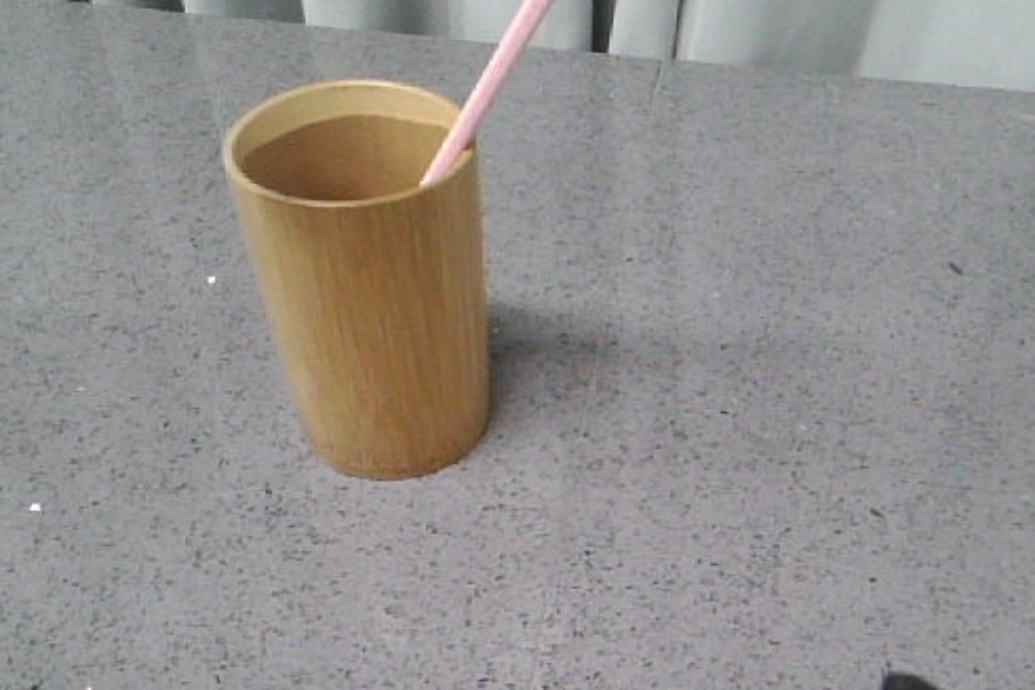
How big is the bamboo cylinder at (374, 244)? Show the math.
True span ≈ 14.6 cm
Endpoints: (327, 82), (439, 467)
Span in the image = √((439 − 327)² + (467 − 82)²) = 401 px
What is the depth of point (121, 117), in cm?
59.2
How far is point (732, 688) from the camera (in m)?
0.357
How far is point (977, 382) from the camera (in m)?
0.464
